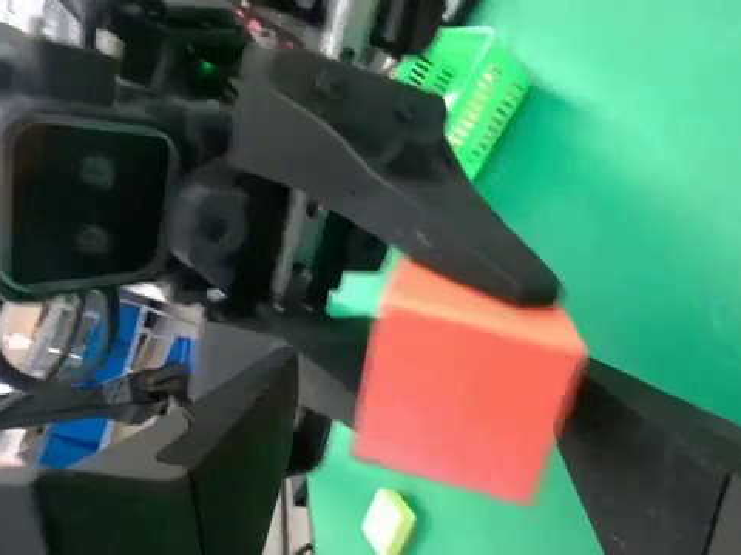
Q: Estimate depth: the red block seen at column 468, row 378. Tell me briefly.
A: Somewhere near 83 mm.
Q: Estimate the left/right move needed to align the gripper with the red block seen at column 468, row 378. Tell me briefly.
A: Around 6 mm right.
